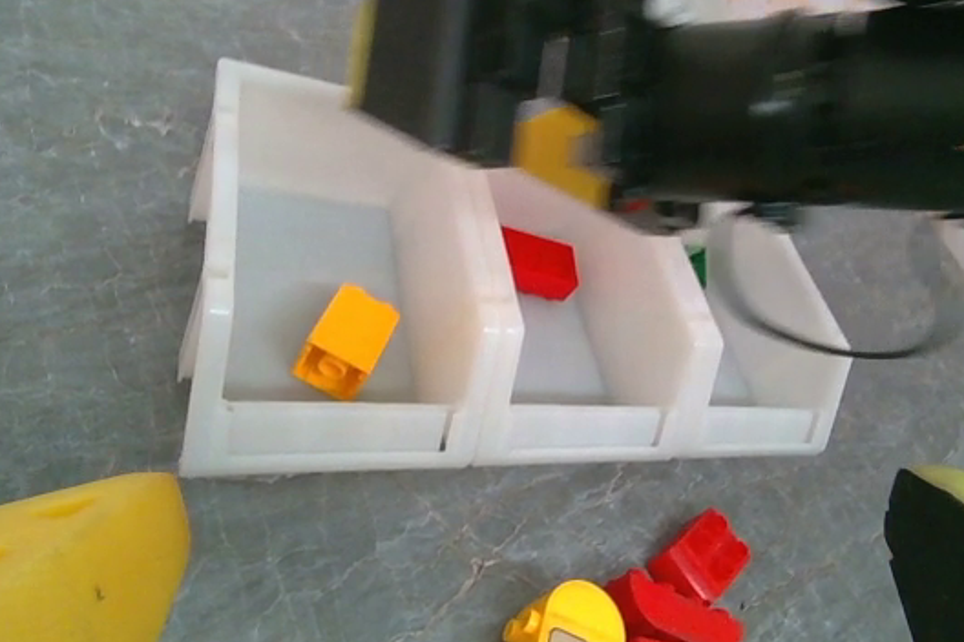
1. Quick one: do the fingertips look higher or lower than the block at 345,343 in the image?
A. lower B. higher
A
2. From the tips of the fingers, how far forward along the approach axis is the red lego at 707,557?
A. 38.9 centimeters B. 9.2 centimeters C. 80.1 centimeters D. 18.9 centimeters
D
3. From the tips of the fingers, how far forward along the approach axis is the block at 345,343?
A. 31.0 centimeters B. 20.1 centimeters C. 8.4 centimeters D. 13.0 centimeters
B
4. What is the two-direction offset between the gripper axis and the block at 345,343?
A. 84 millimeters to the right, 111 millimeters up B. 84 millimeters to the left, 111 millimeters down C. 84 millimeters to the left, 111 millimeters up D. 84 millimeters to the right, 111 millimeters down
B
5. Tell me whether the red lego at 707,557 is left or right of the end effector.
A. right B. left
A
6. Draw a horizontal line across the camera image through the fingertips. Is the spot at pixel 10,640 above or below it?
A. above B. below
B
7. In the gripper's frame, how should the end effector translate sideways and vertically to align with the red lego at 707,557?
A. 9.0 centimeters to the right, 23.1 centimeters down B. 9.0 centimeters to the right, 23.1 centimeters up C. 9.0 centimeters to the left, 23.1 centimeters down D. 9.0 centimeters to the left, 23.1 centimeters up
A
